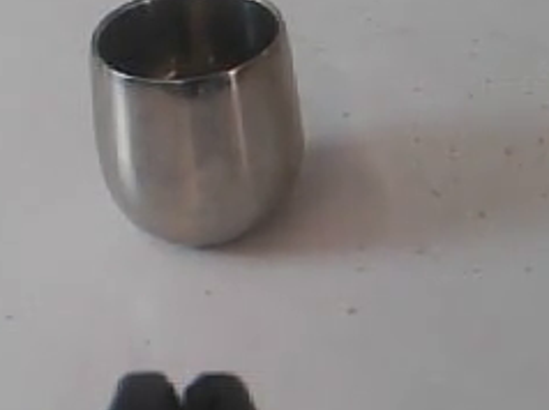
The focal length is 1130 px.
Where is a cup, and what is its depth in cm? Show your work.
Position in the image: (197, 116)
Edges: (96, 130), (298, 105)
Apparent span = √((298 - 96)² + (130 - 105)²) = 204 px
True span ≈ 6.9 cm
Distance = focal length · true span / apparent span = 1130 · 6.9 / 204 = 38.2 cm
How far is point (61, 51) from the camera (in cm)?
54.5
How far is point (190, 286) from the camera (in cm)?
38.4
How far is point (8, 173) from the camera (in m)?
0.46
